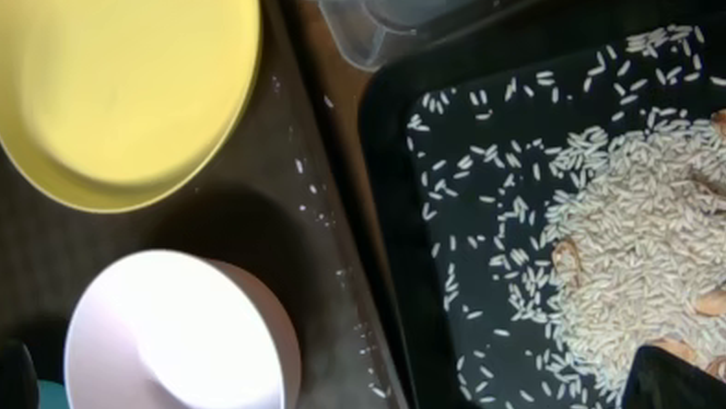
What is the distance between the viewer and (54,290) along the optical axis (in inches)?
13.59

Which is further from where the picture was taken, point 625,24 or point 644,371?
point 625,24

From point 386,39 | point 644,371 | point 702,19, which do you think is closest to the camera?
point 644,371

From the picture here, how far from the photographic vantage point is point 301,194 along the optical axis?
0.293m

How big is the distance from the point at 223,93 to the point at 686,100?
207 mm

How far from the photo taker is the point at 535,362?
0.262 metres

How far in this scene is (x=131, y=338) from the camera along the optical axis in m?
0.311

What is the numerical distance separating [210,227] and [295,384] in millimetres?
91

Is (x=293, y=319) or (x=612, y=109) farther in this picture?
(x=293, y=319)

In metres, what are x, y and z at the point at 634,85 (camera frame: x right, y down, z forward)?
(0.108, -0.048, 0.245)

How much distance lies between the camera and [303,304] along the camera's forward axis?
296 millimetres

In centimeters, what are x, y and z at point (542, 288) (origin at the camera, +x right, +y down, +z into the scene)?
(7.5, 3.5, 26.0)

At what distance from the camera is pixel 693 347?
241 millimetres

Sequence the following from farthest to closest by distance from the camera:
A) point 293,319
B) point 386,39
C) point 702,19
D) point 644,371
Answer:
1. point 293,319
2. point 386,39
3. point 702,19
4. point 644,371

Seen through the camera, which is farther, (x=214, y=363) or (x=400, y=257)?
(x=214, y=363)

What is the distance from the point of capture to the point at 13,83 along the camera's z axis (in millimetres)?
335

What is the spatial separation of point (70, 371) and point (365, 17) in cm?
22.6

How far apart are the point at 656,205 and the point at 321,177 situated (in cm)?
14.4

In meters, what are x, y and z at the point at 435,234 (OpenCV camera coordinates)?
(0.032, 0.013, 0.274)

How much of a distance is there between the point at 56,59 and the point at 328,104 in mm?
173

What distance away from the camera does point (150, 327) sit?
312 mm

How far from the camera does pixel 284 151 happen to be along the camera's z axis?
0.967 feet

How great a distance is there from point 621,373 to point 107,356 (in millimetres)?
242
